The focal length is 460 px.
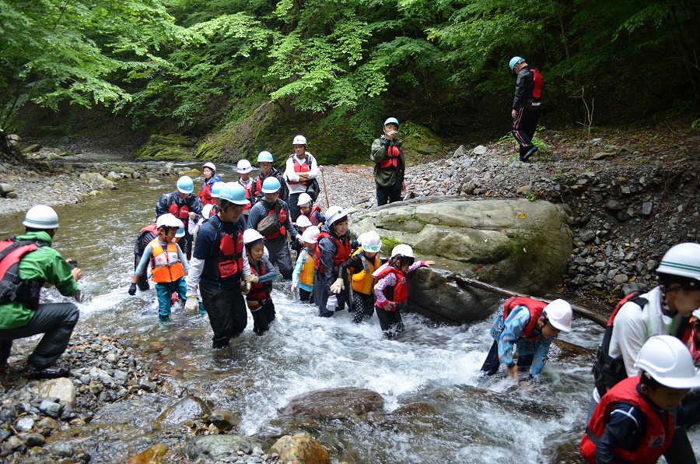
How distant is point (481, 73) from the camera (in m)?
15.5

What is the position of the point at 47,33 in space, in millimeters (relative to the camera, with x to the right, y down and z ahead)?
(-9330, -6112, 14086)

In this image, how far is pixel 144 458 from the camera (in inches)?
149

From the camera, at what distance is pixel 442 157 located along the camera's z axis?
604 inches

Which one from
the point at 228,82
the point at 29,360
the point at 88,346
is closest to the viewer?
the point at 29,360

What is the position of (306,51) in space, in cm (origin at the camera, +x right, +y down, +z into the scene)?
(-159, -652, 1652)

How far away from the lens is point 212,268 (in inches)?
205

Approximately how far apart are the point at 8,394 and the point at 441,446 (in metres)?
3.99

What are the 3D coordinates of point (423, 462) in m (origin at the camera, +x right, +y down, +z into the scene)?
(0.65, 2.03, 4.04)

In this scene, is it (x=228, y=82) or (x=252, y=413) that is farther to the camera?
(x=228, y=82)

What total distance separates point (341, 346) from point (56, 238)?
27.4 ft

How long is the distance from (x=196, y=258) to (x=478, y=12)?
996 centimetres

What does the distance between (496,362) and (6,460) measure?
4.62 metres

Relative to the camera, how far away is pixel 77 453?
3.72 meters

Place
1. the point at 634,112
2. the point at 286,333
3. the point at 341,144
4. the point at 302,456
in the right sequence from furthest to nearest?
the point at 341,144 → the point at 634,112 → the point at 286,333 → the point at 302,456

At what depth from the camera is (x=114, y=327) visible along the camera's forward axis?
266 inches

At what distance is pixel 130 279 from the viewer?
343 inches

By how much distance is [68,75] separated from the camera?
15695mm

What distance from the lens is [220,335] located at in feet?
18.3

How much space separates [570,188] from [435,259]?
10.5 feet

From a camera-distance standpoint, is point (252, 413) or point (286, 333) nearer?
point (252, 413)

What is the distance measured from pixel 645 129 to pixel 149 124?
26.7 meters

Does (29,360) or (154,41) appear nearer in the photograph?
(29,360)
